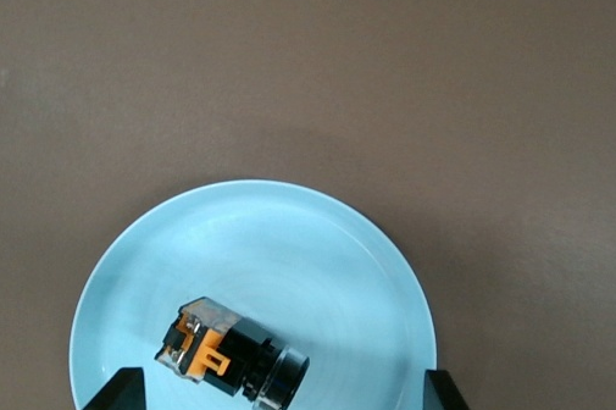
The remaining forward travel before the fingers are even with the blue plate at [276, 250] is 0.089 meters.
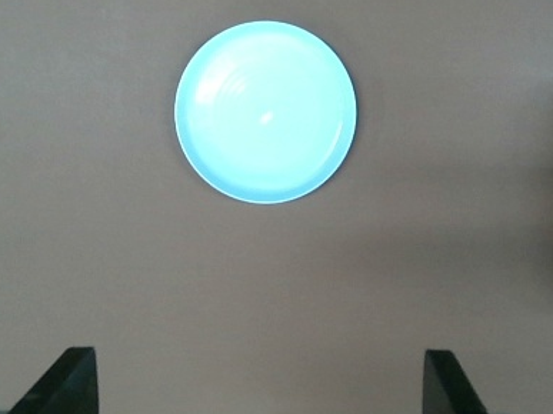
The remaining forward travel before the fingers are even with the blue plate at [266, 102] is 0.424 meters.
